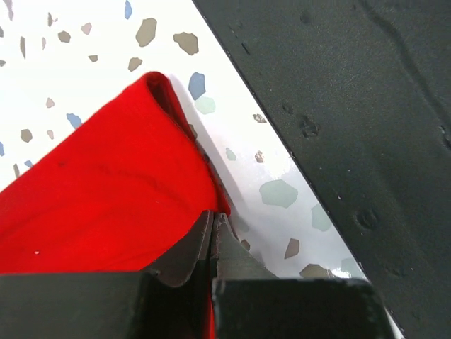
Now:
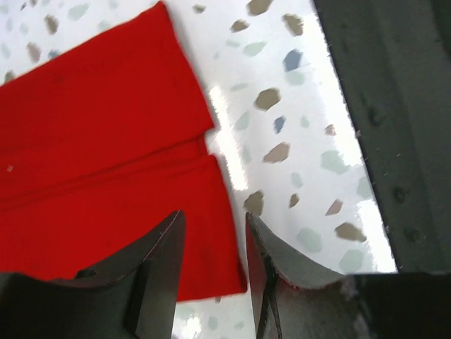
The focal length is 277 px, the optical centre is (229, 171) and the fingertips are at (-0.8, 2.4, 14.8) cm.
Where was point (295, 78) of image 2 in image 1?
[206, 105]
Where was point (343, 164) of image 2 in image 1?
[287, 193]
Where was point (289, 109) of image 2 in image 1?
[210, 143]
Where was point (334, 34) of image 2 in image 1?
[230, 39]
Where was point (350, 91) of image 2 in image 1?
[269, 104]
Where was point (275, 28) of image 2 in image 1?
[169, 52]
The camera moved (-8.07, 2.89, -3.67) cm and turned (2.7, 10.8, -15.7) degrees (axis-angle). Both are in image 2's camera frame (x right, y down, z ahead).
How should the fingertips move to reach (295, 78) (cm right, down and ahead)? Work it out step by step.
In image 1: (206, 105)
Lens distortion: small
With the camera's turn undone = (206, 105) rotated by (-2.7, -10.8, 15.7) degrees = (171, 106)
Parallax in x = 171 - 295 = -124 px
Pixels from centre = 171 - 229 = -58 px
Depth = (focal length * move right - pixels from centre * move ahead) / parallax = (277 * (-8.07) - (-58) * (-3.67)) / (-124) = (-2235.39 - 212.86) / (-124) = -2448.25 / (-124) = 19.7 cm
Right of the camera = (x - centre x) * depth / focal length = (295 - 229) * 19.7 / 277 = 4.7 cm
Down from the camera = (y - centre y) * depth / focal length = (78 - 171) * 19.7 / 277 = -6.6 cm
From the fingertips = (right, down, depth) - fingertips = (4.7, -6.6, 19.7) - (-0.8, 2.4, 14.8) = (5.5, -9.0, 4.9) cm
Between the fingers? no
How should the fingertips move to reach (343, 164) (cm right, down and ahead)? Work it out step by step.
In image 1: (287, 193)
Lens distortion: small
With the camera's turn undone = (287, 193) rotated by (-2.7, -10.8, 15.7) degrees = (225, 213)
Parallax in x = 225 - 343 = -118 px
Pixels from centre = 225 - 229 = -4 px
Depth = (focal length * move right - pixels from centre * move ahead) / parallax = (277 * (-8.07) - (-4) * (-3.67)) / (-118) = (-2235.39 - 14.68) / (-118) = -2250.07 / (-118) = 19.1 cm
Right of the camera = (x - centre x) * depth / focal length = (343 - 229) * 19.1 / 277 = 7.9 cm
Down from the camera = (y - centre y) * depth / focal length = (164 - 171) * 19.1 / 277 = -0.5 cm
From the fingertips = (right, down, depth) - fingertips = (7.9, -0.5, 19.1) - (-0.8, 2.4, 14.8) = (8.7, -2.9, 4.3) cm
Between the fingers? no
